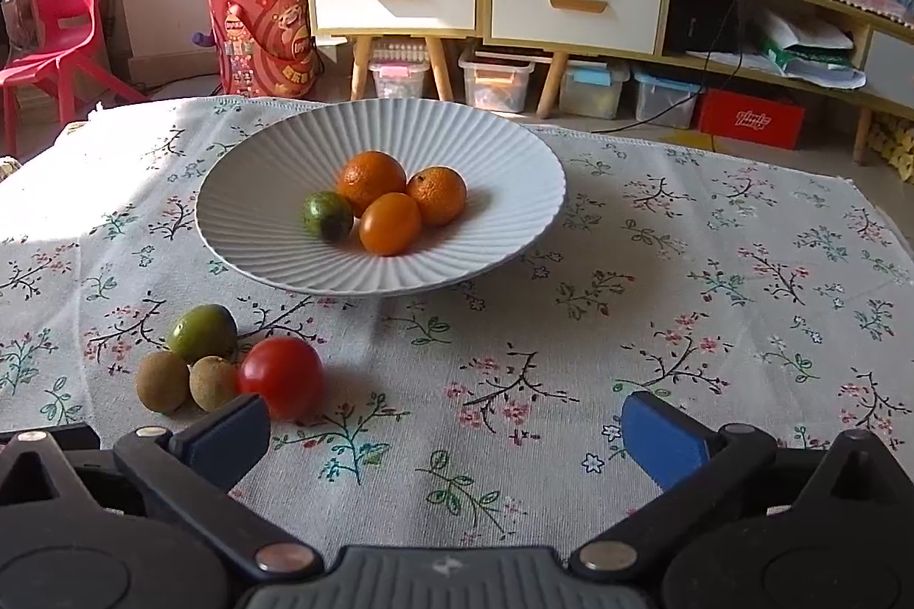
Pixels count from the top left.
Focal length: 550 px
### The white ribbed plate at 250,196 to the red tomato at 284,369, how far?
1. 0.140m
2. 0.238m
1

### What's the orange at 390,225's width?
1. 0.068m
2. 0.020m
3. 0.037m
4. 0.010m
3

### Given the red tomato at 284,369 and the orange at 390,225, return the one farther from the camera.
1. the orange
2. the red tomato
1

